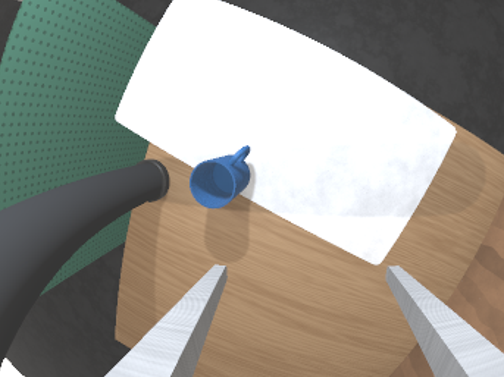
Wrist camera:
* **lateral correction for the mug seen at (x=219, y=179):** Left
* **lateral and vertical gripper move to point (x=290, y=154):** Left: 1.1 cm, up: 2.5 cm
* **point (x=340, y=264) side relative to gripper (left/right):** Right
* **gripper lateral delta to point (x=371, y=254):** Right: 15.4 cm
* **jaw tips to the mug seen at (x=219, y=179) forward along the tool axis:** 38.9 cm
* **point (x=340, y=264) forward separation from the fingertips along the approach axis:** 37.6 cm
